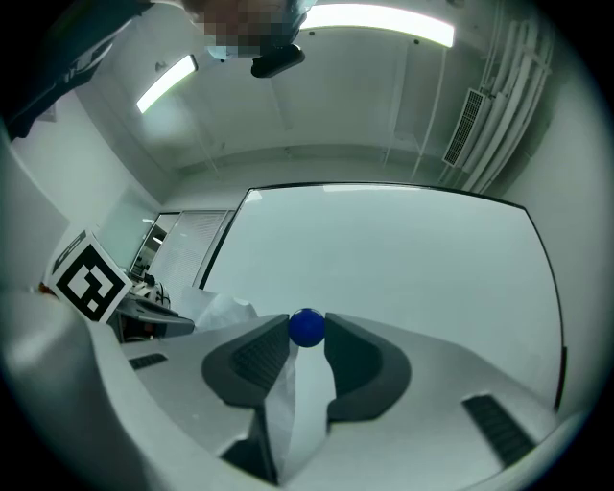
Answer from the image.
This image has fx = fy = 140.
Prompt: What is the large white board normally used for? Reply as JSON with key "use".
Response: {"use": "writing and drawing with markers"}

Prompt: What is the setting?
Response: It is an indoor room with pale walls, bright ceiling lights and a large whiteboard.

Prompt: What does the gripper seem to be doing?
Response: Holding a small round blue object

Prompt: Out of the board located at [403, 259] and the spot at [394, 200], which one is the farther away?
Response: spot at [394, 200]

